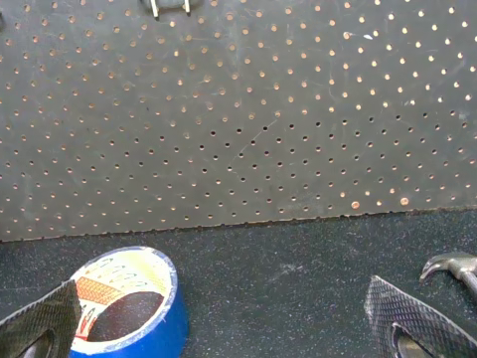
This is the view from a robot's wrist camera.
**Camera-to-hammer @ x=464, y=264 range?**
approximately 26.2 cm

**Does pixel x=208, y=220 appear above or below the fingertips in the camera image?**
above

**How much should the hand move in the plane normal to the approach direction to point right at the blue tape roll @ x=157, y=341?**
left 4.3 cm and down 11.3 cm

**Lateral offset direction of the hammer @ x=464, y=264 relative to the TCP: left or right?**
right

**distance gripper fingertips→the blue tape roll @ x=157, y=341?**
approximately 13.4 cm

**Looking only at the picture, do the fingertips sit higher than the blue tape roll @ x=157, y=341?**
yes

